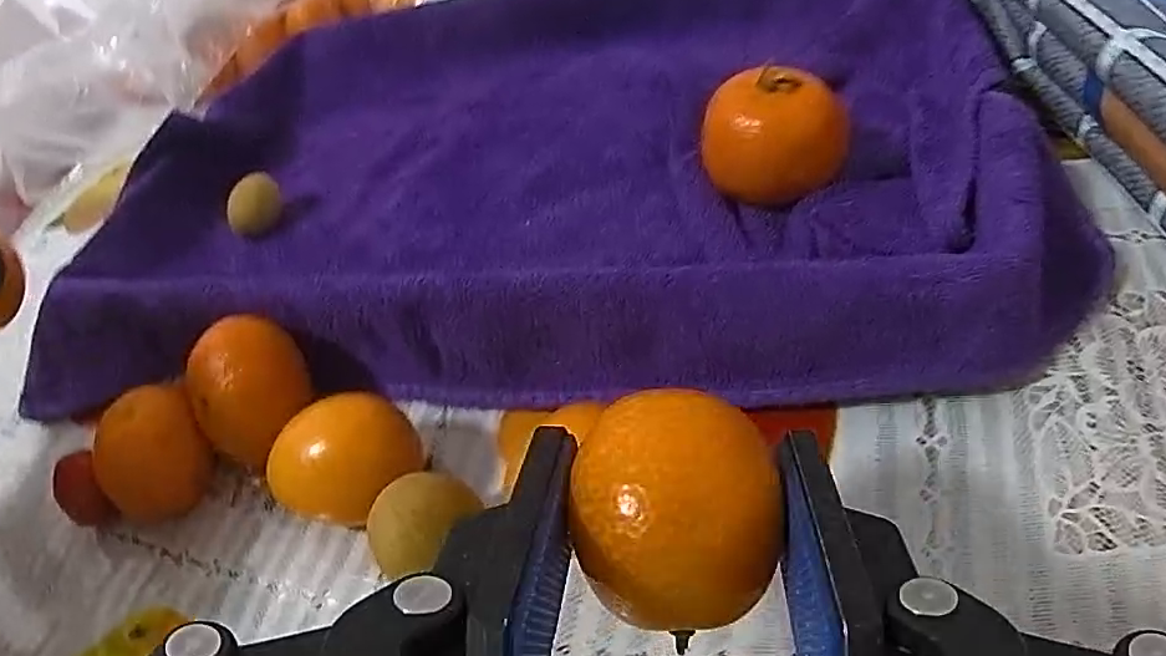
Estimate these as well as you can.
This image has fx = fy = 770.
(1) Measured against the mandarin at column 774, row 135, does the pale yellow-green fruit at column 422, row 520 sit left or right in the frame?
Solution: left
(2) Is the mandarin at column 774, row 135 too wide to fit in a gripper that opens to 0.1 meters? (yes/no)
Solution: no
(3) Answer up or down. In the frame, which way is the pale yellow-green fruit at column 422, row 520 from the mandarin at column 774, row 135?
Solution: down
